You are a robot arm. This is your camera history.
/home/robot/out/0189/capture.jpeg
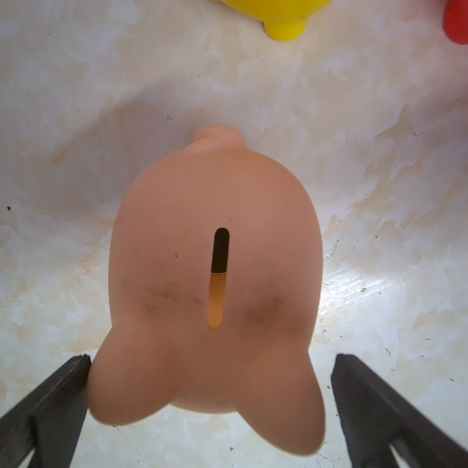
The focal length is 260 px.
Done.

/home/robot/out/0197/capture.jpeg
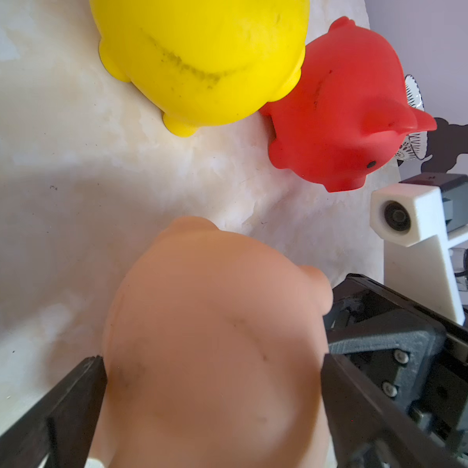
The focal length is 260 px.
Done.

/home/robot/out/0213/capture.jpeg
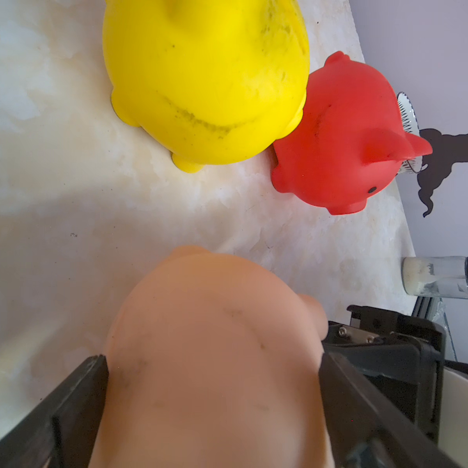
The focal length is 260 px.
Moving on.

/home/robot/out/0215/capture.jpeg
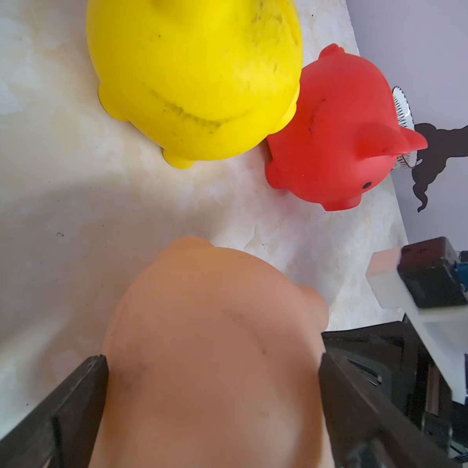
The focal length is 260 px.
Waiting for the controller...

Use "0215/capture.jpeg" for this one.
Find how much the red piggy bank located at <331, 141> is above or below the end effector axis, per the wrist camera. up 51 millimetres
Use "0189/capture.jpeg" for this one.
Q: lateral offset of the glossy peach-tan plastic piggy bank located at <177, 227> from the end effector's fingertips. left 11 millimetres
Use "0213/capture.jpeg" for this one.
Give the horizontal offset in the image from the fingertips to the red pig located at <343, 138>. right 101 millimetres
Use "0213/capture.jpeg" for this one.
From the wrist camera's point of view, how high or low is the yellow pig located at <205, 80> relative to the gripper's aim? up 89 millimetres
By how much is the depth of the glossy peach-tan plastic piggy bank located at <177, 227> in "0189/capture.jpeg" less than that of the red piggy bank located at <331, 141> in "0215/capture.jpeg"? 108 millimetres
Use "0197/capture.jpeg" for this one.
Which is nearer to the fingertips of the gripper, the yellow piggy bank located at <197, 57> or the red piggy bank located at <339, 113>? the yellow piggy bank
